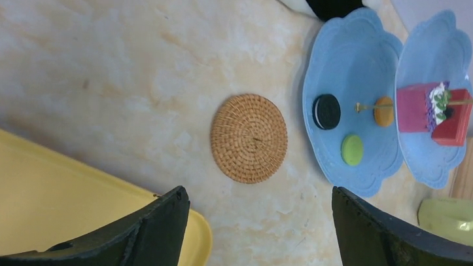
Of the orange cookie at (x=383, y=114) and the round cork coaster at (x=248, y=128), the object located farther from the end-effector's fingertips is the orange cookie.
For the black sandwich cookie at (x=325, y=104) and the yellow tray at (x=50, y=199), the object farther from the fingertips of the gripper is the black sandwich cookie.
